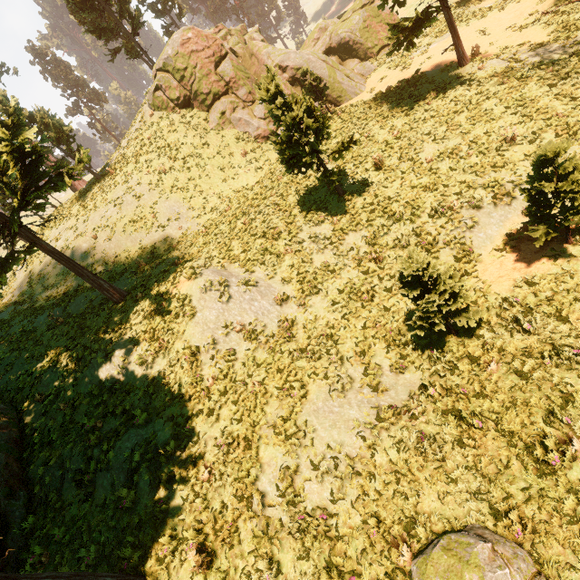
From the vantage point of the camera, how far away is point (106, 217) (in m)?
23.6

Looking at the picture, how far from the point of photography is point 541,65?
47.9ft

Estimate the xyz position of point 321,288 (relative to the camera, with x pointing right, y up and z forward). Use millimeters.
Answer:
(1313, 57, 12180)

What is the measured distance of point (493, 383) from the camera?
7.14 m

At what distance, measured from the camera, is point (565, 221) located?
7.95 meters

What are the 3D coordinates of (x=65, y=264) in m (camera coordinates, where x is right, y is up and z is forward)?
(-11.08, 1.28, 14.33)

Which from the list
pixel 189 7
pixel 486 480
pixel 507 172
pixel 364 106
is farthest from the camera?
pixel 189 7

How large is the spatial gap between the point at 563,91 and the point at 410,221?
9027mm

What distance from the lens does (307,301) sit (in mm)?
12008

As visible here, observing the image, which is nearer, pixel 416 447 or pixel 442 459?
pixel 442 459

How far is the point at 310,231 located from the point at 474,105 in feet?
34.4

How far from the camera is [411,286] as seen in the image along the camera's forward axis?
7949 mm

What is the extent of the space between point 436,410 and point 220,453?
6.05 metres

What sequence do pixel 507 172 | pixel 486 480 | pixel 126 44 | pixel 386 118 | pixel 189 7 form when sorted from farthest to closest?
1. pixel 189 7
2. pixel 126 44
3. pixel 386 118
4. pixel 507 172
5. pixel 486 480

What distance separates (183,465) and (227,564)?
9.36ft

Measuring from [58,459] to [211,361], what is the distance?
21.0 feet

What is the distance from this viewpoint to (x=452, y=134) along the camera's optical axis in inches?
559

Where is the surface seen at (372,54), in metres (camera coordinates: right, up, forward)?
(7.84, 22.24, 27.42)

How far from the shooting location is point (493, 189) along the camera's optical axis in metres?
11.2

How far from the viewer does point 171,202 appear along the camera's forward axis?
2272cm

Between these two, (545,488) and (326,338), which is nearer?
(545,488)

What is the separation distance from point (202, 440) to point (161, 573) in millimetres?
2988
